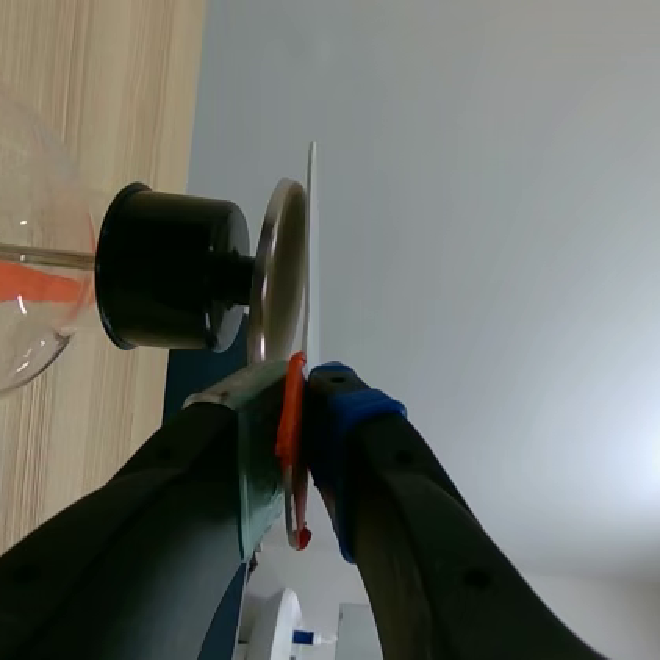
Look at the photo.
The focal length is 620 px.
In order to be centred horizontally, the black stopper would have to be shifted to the right.
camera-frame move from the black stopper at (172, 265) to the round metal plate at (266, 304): 0.020 m right, 0.008 m down and 0.004 m forward
